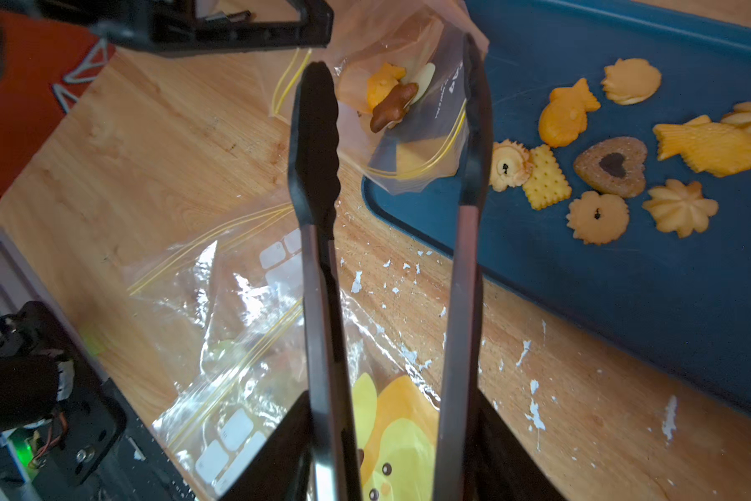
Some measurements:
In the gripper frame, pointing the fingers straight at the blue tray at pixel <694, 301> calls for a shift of 23 cm to the right and 4 cm down.
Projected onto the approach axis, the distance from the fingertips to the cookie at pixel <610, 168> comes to 17 cm.
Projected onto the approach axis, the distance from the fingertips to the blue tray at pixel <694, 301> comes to 11 cm.
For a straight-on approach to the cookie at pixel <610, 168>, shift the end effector 18 cm to the right and 4 cm up.
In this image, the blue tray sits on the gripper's right.
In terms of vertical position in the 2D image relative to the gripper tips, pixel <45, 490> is further down.
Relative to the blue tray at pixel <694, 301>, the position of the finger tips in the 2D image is lower.
